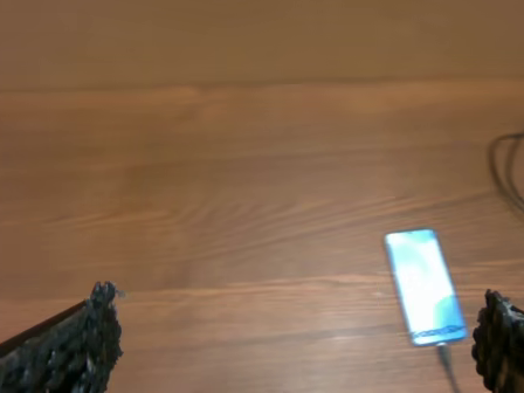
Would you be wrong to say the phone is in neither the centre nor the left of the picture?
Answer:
No.
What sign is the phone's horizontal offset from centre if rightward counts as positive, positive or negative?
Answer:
Positive.
